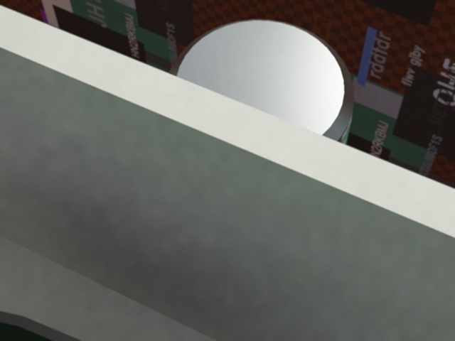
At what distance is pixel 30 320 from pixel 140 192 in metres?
0.065

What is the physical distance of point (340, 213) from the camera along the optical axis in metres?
0.214

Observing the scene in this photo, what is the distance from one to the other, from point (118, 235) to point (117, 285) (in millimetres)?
60

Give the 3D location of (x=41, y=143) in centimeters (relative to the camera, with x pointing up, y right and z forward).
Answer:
(0.9, -6.2, 27.1)

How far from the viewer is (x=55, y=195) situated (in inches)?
12.02

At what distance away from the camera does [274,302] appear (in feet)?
0.945

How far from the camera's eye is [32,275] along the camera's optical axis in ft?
1.228

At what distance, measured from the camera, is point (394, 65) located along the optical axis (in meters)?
0.761

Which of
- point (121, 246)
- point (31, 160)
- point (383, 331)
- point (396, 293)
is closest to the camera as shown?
point (396, 293)

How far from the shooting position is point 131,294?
0.362m

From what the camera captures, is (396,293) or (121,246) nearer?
(396,293)

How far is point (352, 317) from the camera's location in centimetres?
26.6

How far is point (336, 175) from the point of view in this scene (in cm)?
20.6

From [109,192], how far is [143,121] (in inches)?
2.36

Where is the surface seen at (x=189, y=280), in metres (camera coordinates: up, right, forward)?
(-0.042, -0.015, 0.312)

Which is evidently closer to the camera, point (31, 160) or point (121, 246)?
point (31, 160)

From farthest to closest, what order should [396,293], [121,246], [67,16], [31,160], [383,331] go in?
1. [67,16]
2. [121,246]
3. [31,160]
4. [383,331]
5. [396,293]

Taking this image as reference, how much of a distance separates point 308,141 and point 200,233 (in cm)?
7.0

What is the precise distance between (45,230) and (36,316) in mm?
45

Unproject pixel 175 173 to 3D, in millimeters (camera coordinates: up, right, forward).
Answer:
(-1, -15, 242)

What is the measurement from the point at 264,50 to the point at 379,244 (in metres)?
0.098

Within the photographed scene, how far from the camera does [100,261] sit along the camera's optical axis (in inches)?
13.57
